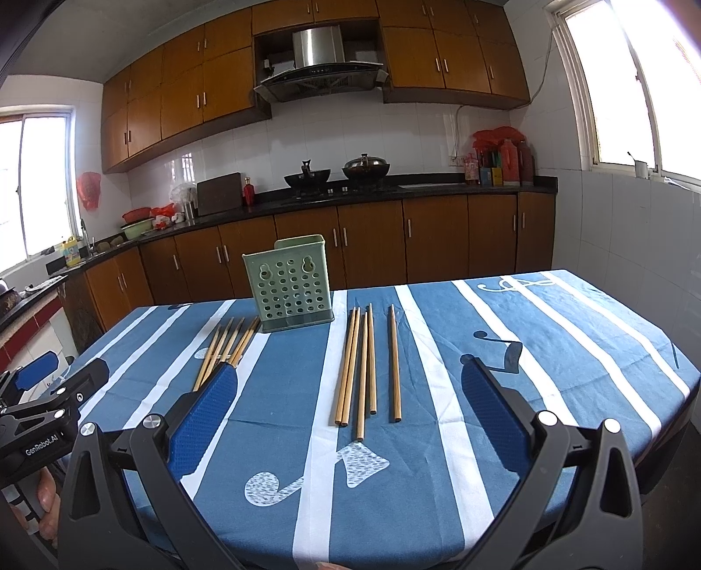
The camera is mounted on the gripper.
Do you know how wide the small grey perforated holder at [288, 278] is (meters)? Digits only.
0.127
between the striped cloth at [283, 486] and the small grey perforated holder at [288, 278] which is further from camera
small grey perforated holder
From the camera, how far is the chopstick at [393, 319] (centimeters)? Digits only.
44.6
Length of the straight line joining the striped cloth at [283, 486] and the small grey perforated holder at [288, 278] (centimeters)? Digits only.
30.9
